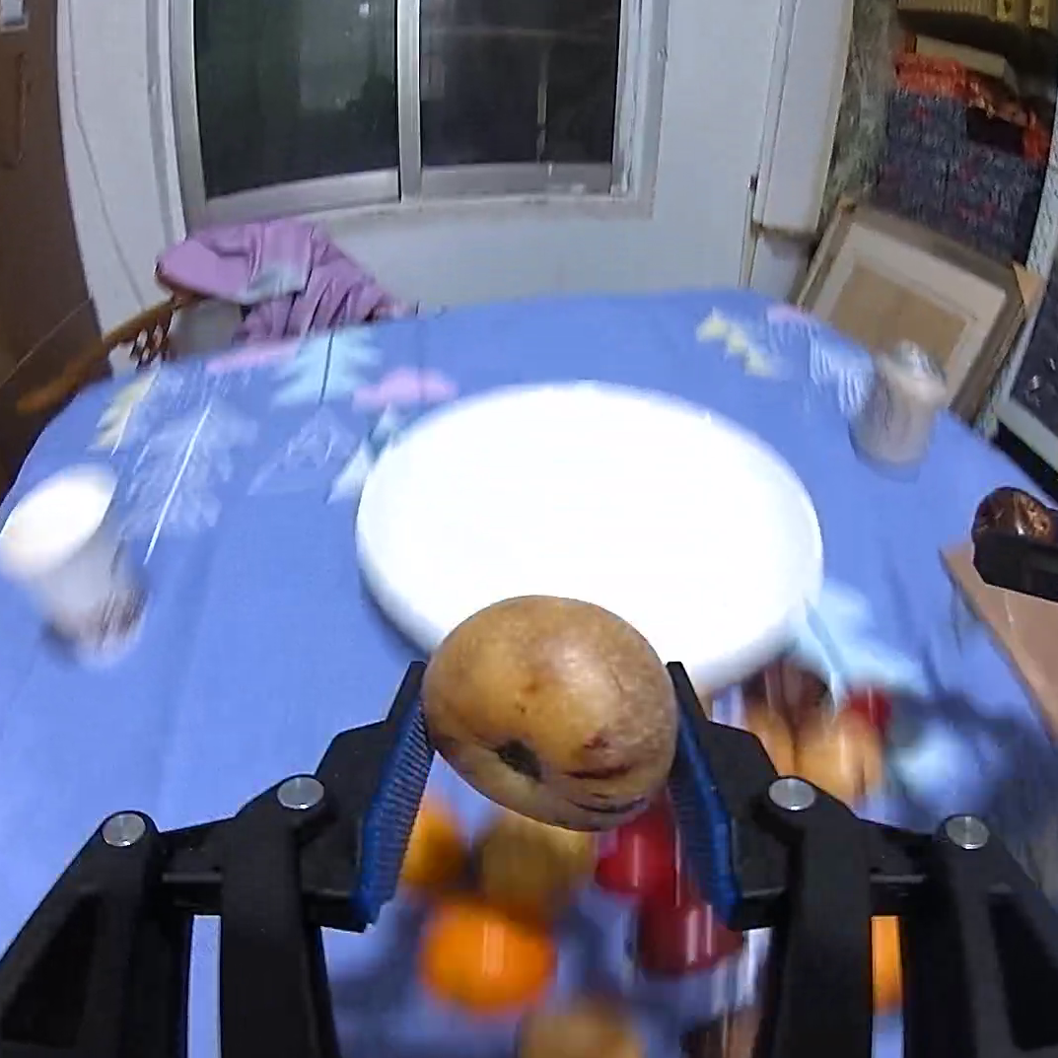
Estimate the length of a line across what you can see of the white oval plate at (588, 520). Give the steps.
Actual size ≈ 25.3 cm
Opposite edges: (361, 494), (823, 559)
Size in pixels = √((823 - 361)² + (559 - 494)²) = 467 px
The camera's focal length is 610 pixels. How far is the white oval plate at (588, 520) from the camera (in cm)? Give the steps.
Depth = focal length × actual size / size in pixels = 610 × 25.3 / 467 = 33.0 cm
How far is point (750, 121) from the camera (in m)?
1.233
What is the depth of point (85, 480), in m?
0.261
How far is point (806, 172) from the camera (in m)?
1.321
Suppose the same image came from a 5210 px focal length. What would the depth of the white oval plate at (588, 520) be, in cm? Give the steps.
Depth = focal length × actual size / size in pixels = 5210 × 25.3 / 467 = 282.3 cm
